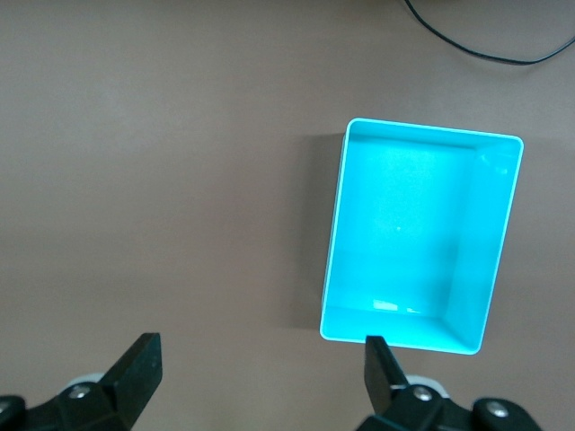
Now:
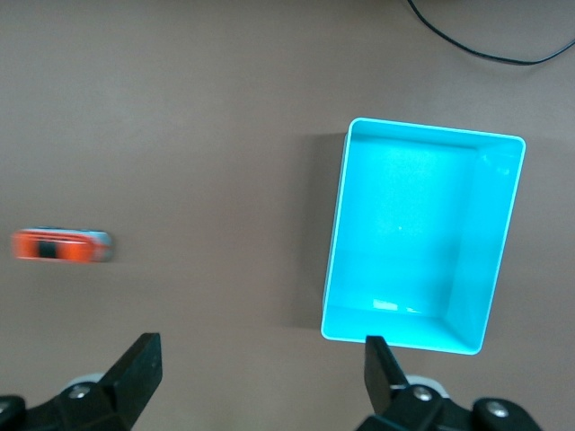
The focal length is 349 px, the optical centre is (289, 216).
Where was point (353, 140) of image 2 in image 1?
[351, 140]
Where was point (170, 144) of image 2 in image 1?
[168, 145]
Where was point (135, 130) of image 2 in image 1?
[133, 131]
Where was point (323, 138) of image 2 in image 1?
[322, 139]
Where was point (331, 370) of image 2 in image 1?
[330, 370]
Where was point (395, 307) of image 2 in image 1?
[395, 307]
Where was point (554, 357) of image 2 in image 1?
[554, 357]
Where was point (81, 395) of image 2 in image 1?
on the gripper
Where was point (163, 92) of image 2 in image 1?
[161, 94]
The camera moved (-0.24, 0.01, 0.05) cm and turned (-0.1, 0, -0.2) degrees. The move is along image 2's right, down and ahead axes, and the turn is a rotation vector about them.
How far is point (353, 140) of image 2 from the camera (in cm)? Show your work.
Match in image 1: (351, 140)
Lens distortion: small
With the camera's turn undone = (351, 140) rotated by (0.1, 0, 0.2) degrees = (351, 140)
Shift in x = 351 - 353 = -2 px, too small to triangulate
Estimated depth ≈ 56.2 cm
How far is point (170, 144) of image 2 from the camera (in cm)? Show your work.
Match in image 1: (168, 145)
Lens distortion: small
With the camera's turn undone = (168, 145) rotated by (0.1, 0, 0.2) degrees = (168, 144)
Shift in x = 168 - 170 = -2 px, too small to triangulate
Estimated depth ≈ 56.8 cm
